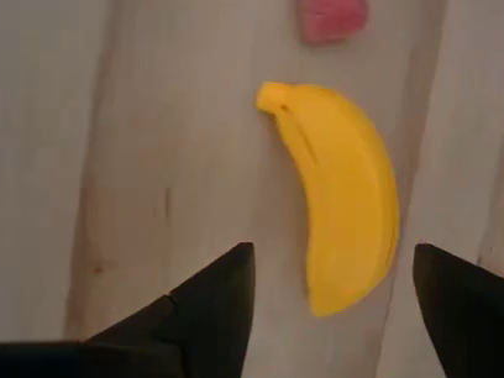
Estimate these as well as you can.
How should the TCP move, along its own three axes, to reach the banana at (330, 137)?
Right 0.1 cm, then up 2.5 cm, then forward 5.0 cm.

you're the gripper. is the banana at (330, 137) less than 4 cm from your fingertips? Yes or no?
No.

